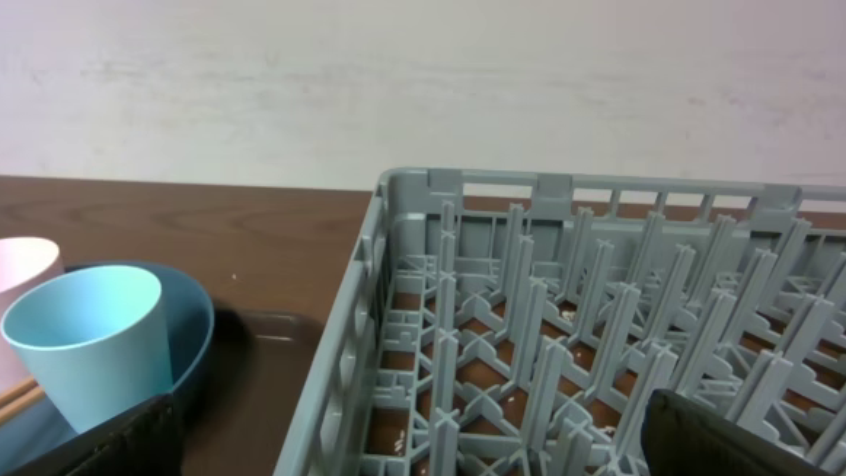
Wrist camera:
What about the light blue cup, within 7 inches of the jaw tips? Yes or no?
no
Check: the brown tray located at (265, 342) lies to the left of the end effector? Yes or no?
yes
Moving forward 20 inches along where it's aimed, does the hand stay short of the brown tray? Yes or no?
no
